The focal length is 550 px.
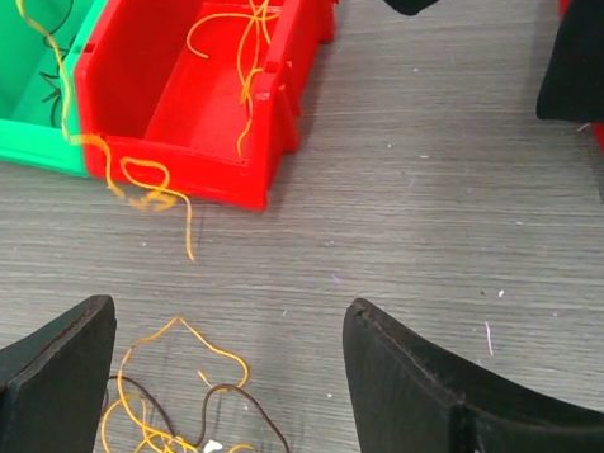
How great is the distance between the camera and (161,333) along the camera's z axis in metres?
0.314

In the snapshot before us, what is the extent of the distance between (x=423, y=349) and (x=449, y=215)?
0.728 ft

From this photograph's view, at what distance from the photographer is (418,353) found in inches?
4.09

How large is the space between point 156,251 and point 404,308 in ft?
0.501

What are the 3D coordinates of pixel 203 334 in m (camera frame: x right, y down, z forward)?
(-0.057, 0.062, 0.310)

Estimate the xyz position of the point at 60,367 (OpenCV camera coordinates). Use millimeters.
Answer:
(-46, 27, 99)

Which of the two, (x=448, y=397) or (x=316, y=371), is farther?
(x=316, y=371)

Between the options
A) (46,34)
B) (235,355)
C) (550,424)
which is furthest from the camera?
(46,34)

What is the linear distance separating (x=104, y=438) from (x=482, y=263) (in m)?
0.228

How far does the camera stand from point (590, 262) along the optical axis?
297mm

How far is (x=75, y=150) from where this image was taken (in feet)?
1.084

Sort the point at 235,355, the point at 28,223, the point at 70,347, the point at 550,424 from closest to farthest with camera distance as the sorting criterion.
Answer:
1. the point at 550,424
2. the point at 70,347
3. the point at 235,355
4. the point at 28,223

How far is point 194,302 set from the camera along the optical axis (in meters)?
0.319

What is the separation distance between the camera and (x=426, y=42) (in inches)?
14.62

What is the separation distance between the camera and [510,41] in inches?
14.21

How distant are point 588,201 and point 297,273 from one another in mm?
159

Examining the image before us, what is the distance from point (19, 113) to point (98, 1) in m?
0.130

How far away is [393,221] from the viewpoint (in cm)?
32.2

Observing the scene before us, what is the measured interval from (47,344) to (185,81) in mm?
313

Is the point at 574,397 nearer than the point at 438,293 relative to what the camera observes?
Yes

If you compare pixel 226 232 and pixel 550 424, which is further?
pixel 226 232

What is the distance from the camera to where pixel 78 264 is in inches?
13.47

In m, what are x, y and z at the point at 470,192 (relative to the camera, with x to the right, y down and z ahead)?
(0.093, -0.019, 0.323)
